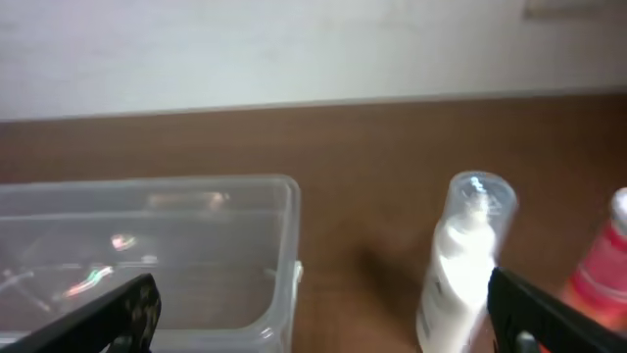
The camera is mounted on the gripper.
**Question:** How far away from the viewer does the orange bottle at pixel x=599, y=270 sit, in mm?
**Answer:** 170 millimetres

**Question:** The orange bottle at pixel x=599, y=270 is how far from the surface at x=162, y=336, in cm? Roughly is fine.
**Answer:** 24 centimetres

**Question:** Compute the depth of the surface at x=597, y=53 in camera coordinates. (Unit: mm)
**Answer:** 552 millimetres

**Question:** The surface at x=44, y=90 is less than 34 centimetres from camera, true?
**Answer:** nope

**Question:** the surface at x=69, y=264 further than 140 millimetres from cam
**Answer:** yep

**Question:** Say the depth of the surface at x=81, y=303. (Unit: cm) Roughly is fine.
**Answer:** 29 centimetres

